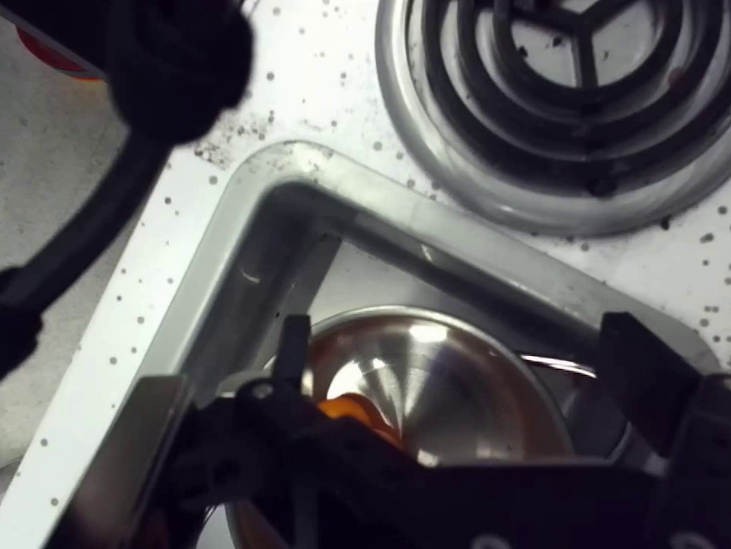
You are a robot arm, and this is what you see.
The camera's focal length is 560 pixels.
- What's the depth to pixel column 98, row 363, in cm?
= 20.6
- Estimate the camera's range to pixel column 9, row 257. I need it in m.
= 0.850
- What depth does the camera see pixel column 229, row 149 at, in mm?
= 201
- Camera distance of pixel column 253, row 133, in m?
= 0.200
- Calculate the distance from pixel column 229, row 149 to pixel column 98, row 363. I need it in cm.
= 9.2
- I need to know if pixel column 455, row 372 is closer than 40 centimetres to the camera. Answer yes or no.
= yes
